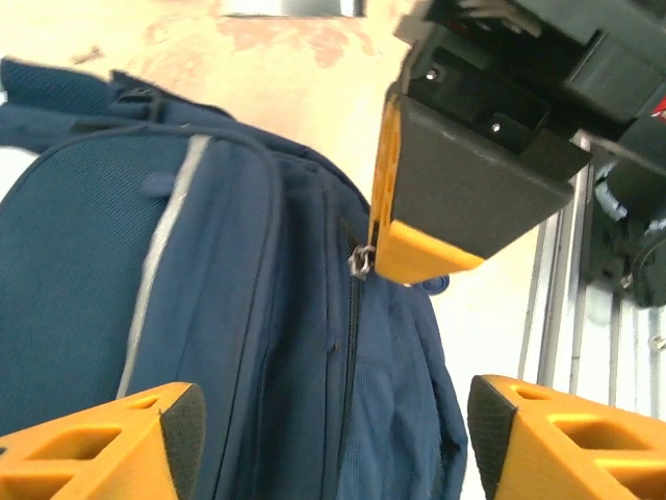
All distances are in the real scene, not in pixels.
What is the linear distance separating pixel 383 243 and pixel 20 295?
0.546 ft

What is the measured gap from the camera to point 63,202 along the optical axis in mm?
202

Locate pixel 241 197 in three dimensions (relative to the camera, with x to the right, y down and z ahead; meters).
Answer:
(-0.040, -0.024, 0.186)

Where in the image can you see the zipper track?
(349,373)

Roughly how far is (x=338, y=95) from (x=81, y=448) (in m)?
0.367

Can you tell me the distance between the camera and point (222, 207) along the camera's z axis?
0.186 m

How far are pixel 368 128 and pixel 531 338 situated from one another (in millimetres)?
222

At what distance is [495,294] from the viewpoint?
0.319 m

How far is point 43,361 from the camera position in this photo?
17.0 centimetres

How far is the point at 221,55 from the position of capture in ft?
1.272

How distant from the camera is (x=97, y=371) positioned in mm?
171

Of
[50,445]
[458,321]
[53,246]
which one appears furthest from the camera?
[458,321]

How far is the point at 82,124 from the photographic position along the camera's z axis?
24.4 cm

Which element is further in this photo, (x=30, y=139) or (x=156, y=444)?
(x=30, y=139)

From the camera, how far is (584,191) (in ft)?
1.233

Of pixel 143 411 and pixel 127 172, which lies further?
pixel 127 172

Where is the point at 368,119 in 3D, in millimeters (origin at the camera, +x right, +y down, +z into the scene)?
(37, -121, 378)

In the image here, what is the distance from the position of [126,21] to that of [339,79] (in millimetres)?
214
